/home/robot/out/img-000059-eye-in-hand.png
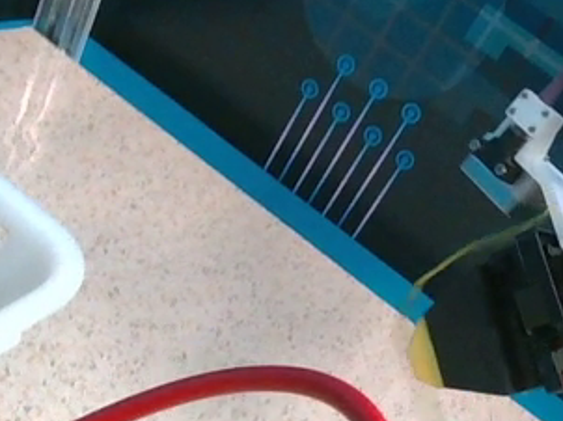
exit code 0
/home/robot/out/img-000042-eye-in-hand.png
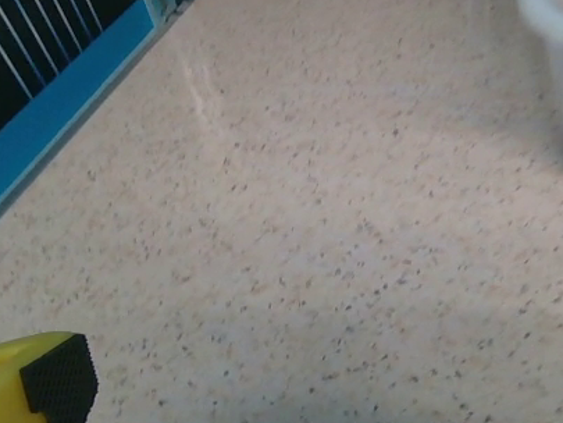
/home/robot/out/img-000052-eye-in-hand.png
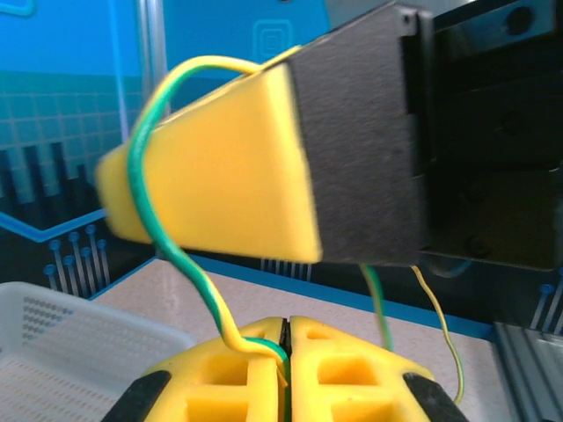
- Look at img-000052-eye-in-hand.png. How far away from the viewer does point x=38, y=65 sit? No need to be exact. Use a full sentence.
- The camera is separated from point x=38, y=65 by 511 millimeters.
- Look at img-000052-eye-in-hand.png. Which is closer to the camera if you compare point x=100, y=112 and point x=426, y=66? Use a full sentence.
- Between point x=426, y=66 and point x=100, y=112, the nearer to the camera turns out to be point x=426, y=66.
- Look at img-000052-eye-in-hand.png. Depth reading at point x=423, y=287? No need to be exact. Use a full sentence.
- The camera sees point x=423, y=287 at a depth of 665 millimeters.
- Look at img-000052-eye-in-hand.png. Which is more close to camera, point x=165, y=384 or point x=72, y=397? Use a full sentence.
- Comparing point x=165, y=384 with point x=72, y=397, the nearer to the camera is point x=165, y=384.
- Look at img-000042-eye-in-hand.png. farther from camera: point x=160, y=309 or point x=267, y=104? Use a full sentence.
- Of point x=160, y=309 and point x=267, y=104, the one with the larger depth is point x=267, y=104.
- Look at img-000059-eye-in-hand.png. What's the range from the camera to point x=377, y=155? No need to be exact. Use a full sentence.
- Looking through the camera, point x=377, y=155 is about 659 millimeters away.
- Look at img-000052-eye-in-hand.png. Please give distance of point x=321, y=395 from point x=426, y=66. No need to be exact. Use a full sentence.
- As the crow flies, point x=321, y=395 to point x=426, y=66 is 80 millimeters.
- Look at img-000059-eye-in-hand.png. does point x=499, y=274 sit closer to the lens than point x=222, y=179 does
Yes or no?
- yes
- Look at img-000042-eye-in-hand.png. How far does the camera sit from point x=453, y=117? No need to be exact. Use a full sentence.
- The distance between the lens and point x=453, y=117 is 318 millimeters.
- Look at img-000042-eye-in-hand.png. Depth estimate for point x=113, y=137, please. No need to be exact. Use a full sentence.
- From the lens, point x=113, y=137 is about 374 millimeters away.
